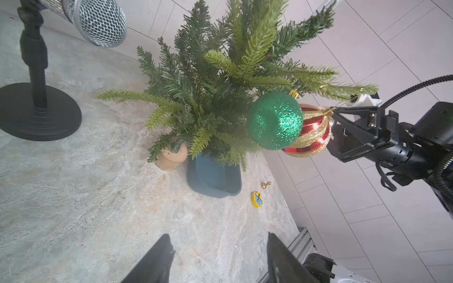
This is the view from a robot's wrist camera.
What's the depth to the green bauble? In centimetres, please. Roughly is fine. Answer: 15cm
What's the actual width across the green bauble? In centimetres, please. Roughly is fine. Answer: 5cm
